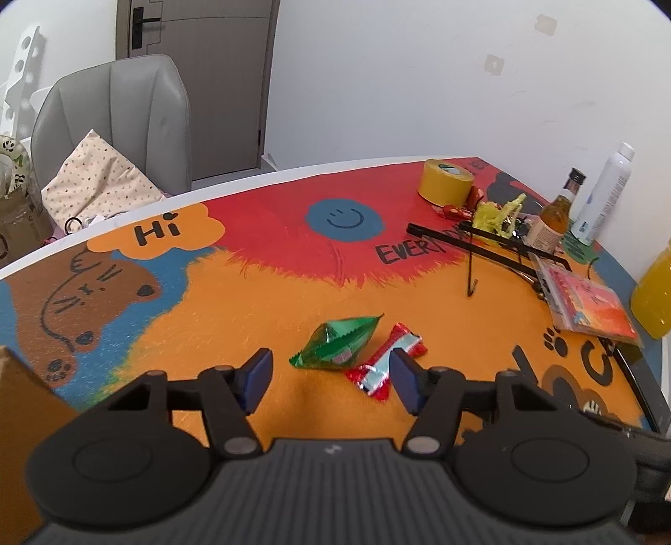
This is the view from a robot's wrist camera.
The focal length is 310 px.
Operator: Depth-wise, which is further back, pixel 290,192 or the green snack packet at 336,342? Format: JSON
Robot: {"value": "pixel 290,192"}
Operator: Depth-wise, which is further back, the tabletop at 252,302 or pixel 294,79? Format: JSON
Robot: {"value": "pixel 294,79"}
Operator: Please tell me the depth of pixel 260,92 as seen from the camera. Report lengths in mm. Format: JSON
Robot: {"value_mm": 1585}
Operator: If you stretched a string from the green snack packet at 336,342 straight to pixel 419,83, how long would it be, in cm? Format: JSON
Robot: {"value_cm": 93.5}
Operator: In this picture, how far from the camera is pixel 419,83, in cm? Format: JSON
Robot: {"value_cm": 80.7}
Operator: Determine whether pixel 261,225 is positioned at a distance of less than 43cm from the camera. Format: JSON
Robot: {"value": true}
